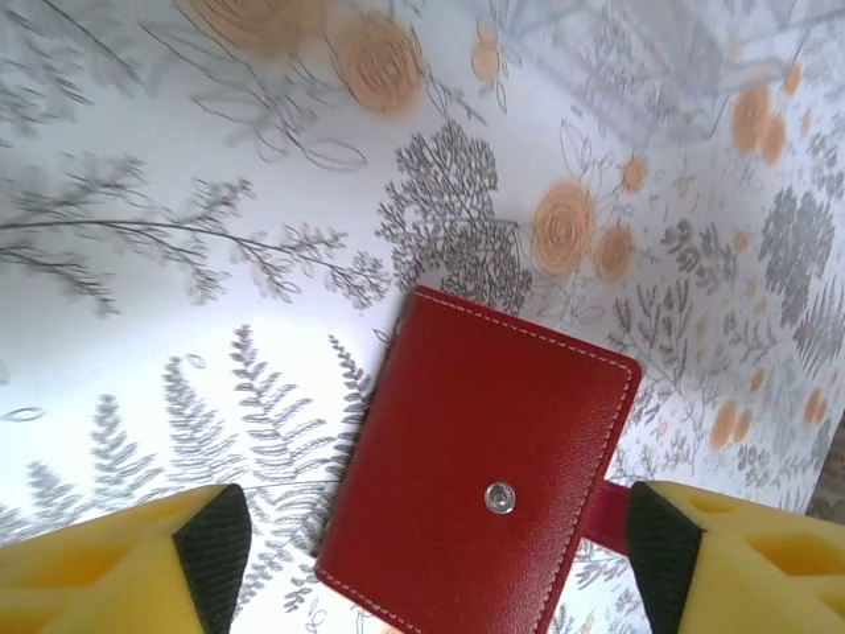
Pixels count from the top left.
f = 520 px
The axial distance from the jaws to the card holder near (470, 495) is five centimetres.
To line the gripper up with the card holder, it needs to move one centimetre right.
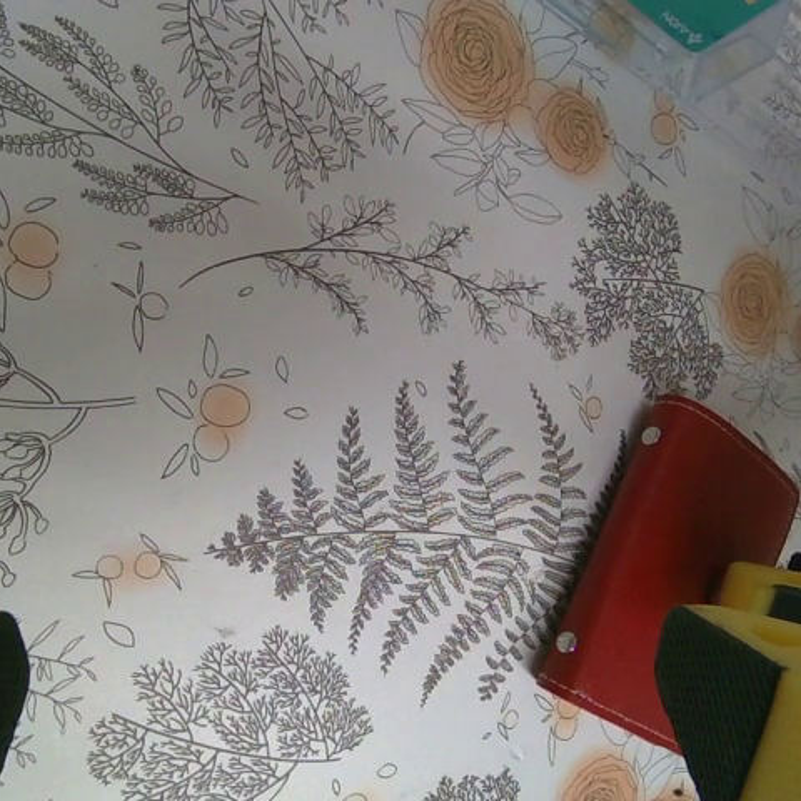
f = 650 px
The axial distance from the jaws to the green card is eighteen centimetres.
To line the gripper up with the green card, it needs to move twelve centimetres right.
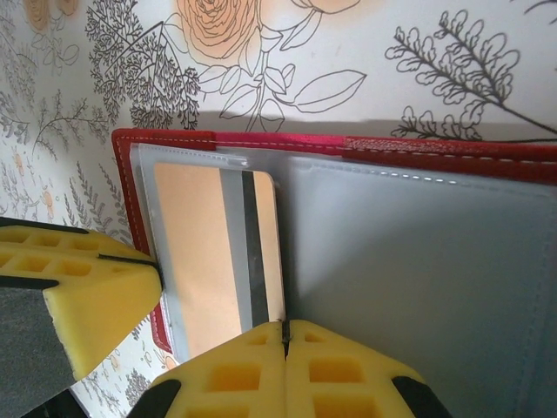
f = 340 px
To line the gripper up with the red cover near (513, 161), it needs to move four centimetres right.
